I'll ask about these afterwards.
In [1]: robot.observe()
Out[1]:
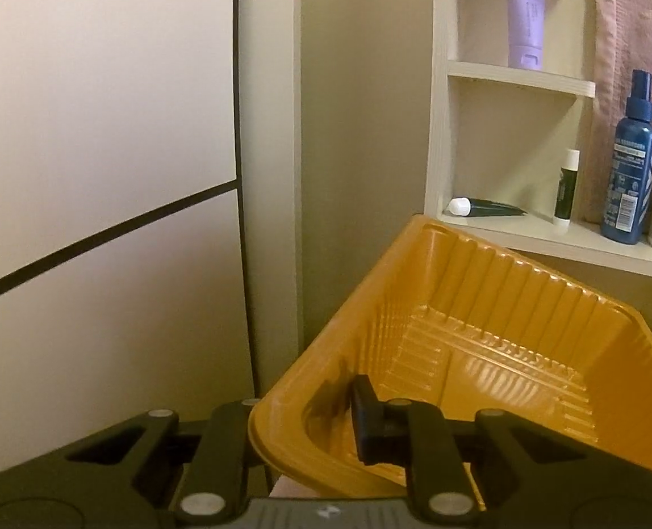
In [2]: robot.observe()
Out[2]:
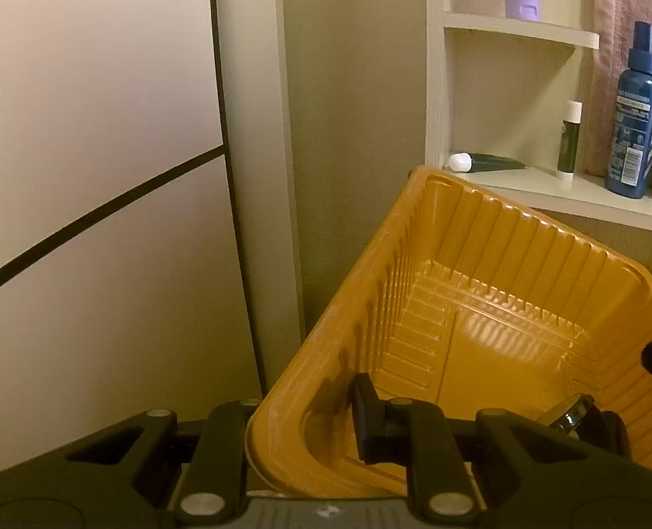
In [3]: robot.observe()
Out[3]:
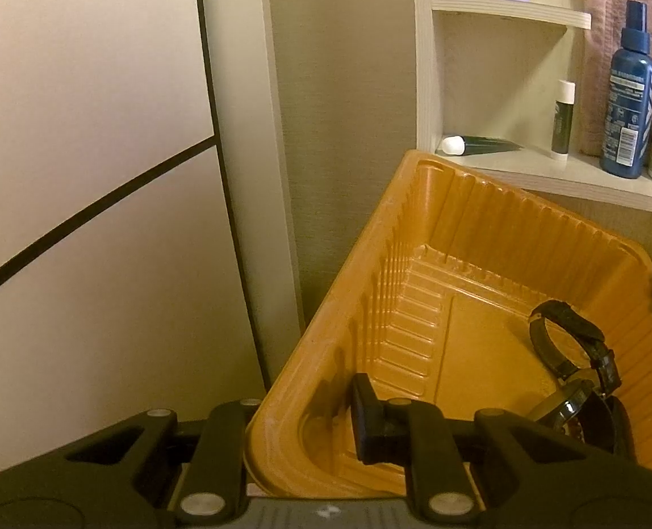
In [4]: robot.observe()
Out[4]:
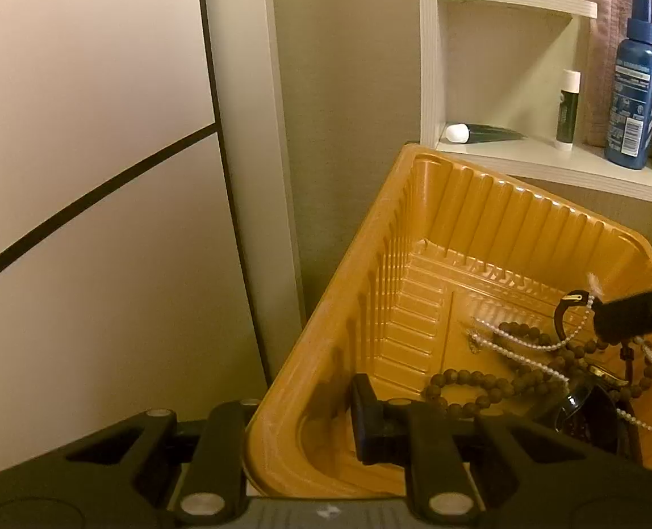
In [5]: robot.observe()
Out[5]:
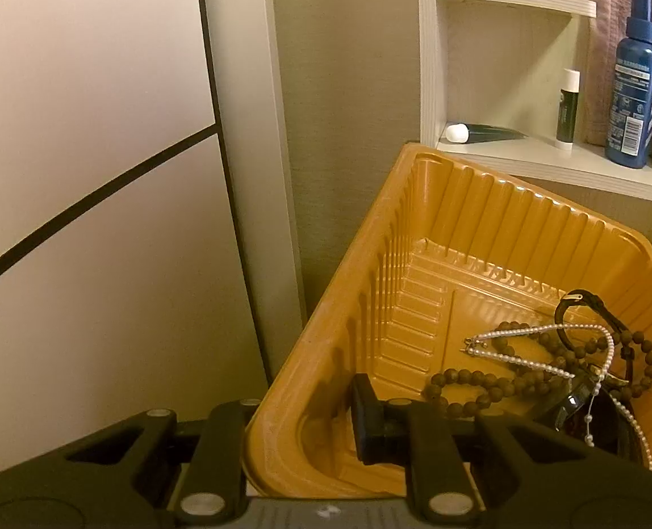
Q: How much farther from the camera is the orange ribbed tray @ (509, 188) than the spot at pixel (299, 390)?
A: 18.2 cm.
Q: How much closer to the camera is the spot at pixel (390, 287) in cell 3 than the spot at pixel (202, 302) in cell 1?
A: 20.2 cm.
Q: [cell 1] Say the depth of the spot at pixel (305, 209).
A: 50.3 cm.
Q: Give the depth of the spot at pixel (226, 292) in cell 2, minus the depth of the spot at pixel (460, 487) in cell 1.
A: 41.7 cm.
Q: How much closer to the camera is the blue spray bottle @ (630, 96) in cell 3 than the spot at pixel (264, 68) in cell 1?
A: 14.6 cm.
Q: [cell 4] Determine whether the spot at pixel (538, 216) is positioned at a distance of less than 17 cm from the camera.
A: Nope.
